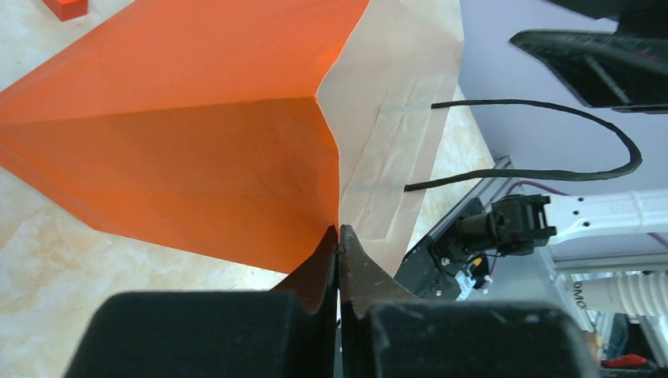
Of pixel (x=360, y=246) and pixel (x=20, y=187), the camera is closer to pixel (x=360, y=246).
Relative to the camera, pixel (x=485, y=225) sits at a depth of 21.7 in.
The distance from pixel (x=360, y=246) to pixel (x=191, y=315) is 3.4 in.
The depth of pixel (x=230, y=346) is 1.2 in.
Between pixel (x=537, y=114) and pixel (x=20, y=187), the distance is 33.3 in.
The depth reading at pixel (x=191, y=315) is 1.3 in.
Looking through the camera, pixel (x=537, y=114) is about 29.0 in away.
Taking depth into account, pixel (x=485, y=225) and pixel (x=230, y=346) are 22.8 in apart.
